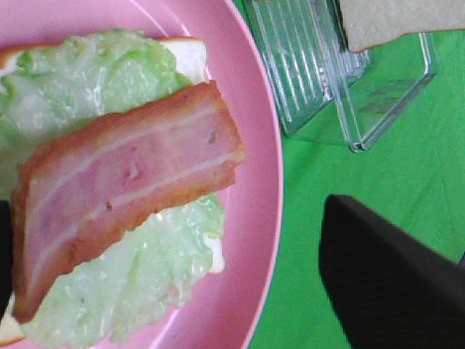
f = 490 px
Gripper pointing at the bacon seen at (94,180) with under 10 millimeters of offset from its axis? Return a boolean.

False

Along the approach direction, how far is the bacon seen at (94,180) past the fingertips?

Around 4.2 centimeters forward.

